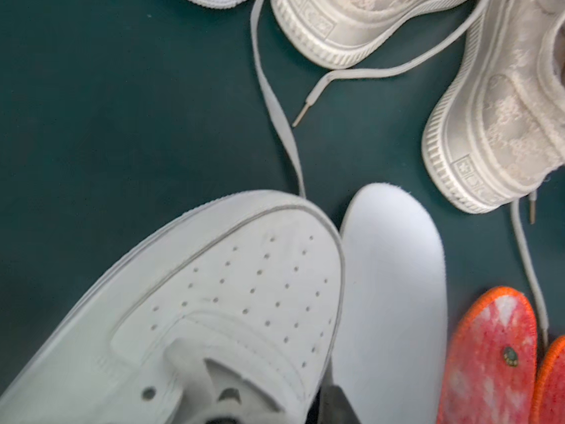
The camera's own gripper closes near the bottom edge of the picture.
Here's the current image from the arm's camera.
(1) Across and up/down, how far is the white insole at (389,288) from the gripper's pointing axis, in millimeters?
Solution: The sideways and vertical offset from the gripper's axis to the white insole at (389,288) is 62 mm right and 35 mm down.
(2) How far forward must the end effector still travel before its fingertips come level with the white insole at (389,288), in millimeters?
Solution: Counting only the direction the gripper points, the white insole at (389,288) is ahead of the jaw tips by 100 mm.
